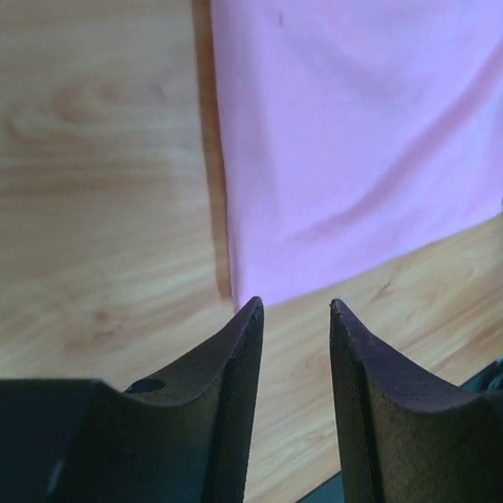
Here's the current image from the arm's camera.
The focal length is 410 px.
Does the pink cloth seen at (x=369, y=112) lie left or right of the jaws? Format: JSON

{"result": "right"}

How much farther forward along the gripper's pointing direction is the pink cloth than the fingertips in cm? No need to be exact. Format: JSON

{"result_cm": 12}

